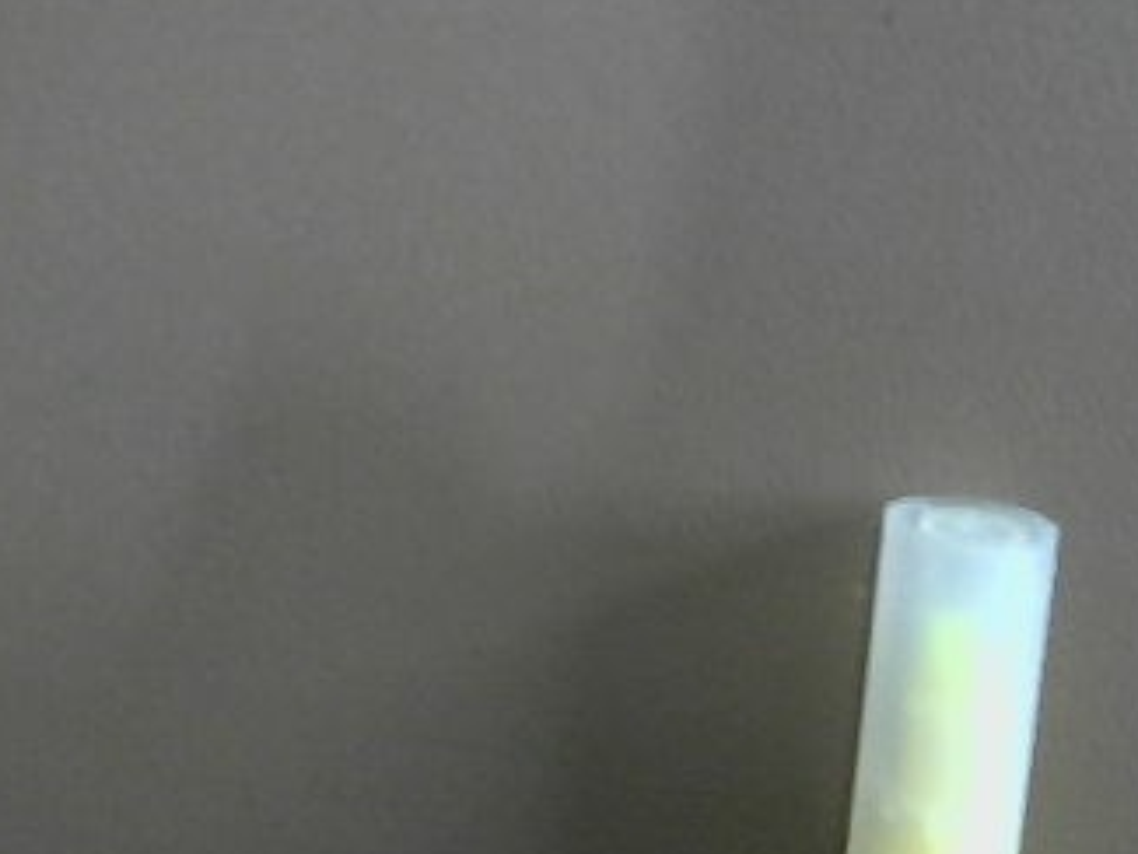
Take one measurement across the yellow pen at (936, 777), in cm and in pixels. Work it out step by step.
Real size ≈ 1.5 cm
Edges: (856, 768), (1026, 788)
Apparent size = sqrt((1026 - 856)^2 + (788 - 768)^2) = 171 px
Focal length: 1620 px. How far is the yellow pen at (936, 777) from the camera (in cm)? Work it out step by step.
Depth = focal length * real size / apparent size = 1620 * 1.5 / 171 = 14.2 cm
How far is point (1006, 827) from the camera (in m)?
0.144
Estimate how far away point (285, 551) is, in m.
0.150
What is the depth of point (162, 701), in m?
0.151
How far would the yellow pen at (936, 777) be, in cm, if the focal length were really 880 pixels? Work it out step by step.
Depth = focal length * real size / apparent size = 880 * 1.5 / 171 = 7.7 cm
